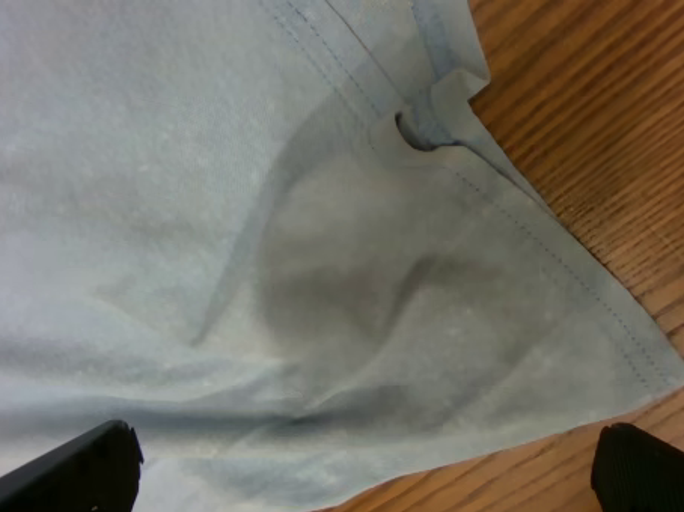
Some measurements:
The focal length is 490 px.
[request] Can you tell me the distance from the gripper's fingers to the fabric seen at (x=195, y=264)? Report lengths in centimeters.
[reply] 11.9 cm
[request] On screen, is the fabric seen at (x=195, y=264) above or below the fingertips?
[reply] above
